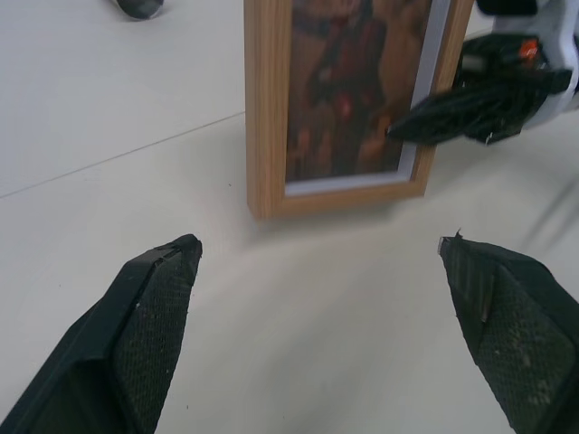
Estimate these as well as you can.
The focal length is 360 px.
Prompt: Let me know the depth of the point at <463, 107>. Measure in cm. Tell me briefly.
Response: Seen from the camera, the point at <463, 107> lies at a depth of 19.2 cm.

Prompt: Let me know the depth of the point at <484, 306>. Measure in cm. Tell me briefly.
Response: Seen from the camera, the point at <484, 306> lies at a depth of 7.9 cm.

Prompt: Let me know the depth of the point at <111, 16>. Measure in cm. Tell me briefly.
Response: Seen from the camera, the point at <111, 16> lies at a depth of 45.3 cm.

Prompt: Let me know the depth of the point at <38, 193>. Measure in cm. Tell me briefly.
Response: Seen from the camera, the point at <38, 193> lies at a depth of 24.9 cm.

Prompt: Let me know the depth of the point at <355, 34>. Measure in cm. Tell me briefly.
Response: Seen from the camera, the point at <355, 34> lies at a depth of 17.4 cm.

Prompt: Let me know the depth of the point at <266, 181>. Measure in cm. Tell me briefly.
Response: Seen from the camera, the point at <266, 181> lies at a depth of 19.1 cm.

